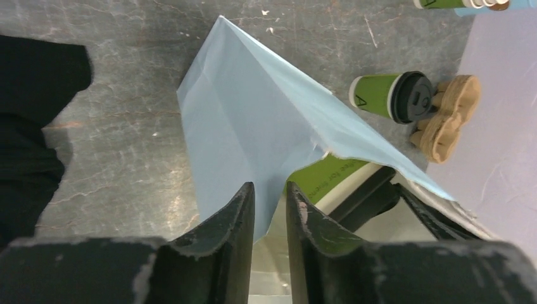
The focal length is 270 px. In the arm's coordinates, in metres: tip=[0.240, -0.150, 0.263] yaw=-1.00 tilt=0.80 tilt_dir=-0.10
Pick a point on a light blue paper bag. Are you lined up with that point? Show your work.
Light blue paper bag: pixel (267, 121)
Going straight down, the gripper lands at: (164, 120)
Gap right in the image ~ 0.021 m
Gap up in the image ~ 0.028 m
Image right, in the arm's axes = (cos(yaw), sin(yaw)) = (cos(-1.00), sin(-1.00)) = (0.540, -0.841)
Image up, in the arm's axes = (-sin(yaw), cos(yaw)) = (0.841, 0.540)
Move = gap right * image right + gap up * image up = 0.021 * (0.540, -0.841) + 0.028 * (0.841, 0.540) = (0.035, -0.003) m
Goal = tip + move = (0.240, -0.150) + (0.035, -0.003) = (0.275, -0.153) m
Length of the move = sqrt(0.035**2 + (-0.003)**2) = 0.035 m
Lined up (within 0.02 m)? 0.035 >= 0.02, so no
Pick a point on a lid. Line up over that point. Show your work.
Lid: pixel (413, 91)
Going straight down, the gripper lands at: (164, 120)
Gap right in the image ~ 0.345 m
Gap up in the image ~ 0.030 m
Image right, in the arm's axes = (cos(yaw), sin(yaw)) = (cos(-1.00), sin(-1.00)) = (0.540, -0.841)
Image up, in the arm's axes = (-sin(yaw), cos(yaw)) = (0.841, 0.540)
Move = gap right * image right + gap up * image up = 0.345 * (0.540, -0.841) + 0.030 * (0.841, 0.540) = (0.212, -0.274) m
Goal = tip + move = (0.240, -0.150) + (0.212, -0.274) = (0.452, -0.424) m
Length of the move = sqrt(0.212**2 + (-0.274)**2) = 0.346 m
Lined up before moving (within 0.02 m)? 0.346 >= 0.02, so no
